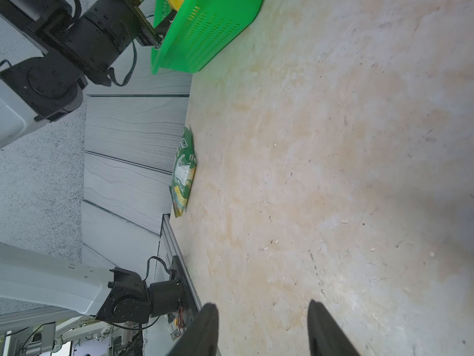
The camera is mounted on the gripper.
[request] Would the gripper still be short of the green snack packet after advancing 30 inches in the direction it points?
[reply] No.
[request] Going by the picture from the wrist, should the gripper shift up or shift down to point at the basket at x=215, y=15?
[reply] up
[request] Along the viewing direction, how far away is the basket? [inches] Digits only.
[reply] 10.9
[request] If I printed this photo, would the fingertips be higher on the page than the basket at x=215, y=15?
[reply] No.
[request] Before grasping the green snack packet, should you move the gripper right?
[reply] No.
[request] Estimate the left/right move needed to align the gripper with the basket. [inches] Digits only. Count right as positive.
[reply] -2.9
